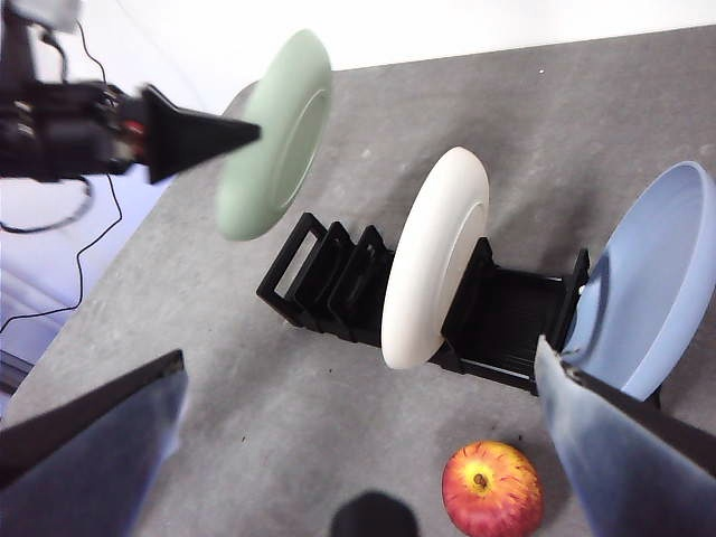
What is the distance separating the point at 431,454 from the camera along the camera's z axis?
0.081 m

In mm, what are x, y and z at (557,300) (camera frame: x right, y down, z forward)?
(180, 32, 476)

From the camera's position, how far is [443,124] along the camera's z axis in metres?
0.709

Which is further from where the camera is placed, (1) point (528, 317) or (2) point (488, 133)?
(2) point (488, 133)

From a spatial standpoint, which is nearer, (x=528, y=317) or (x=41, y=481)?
(x=41, y=481)

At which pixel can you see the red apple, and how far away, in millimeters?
(490, 490), 55 millimeters

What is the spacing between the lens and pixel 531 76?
681 mm

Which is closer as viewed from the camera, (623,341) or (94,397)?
(94,397)

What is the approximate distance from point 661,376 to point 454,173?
18.9 cm

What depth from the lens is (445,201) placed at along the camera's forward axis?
1.202 ft

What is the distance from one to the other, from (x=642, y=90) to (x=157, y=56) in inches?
40.15

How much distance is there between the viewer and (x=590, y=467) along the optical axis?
95 millimetres

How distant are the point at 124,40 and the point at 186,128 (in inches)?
40.06

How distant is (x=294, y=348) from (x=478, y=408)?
0.238 meters

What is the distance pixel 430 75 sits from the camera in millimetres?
790

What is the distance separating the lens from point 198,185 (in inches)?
36.51

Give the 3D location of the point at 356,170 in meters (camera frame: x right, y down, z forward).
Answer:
(-0.016, -0.142, 0.744)

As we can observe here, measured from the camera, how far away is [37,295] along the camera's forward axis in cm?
132.8
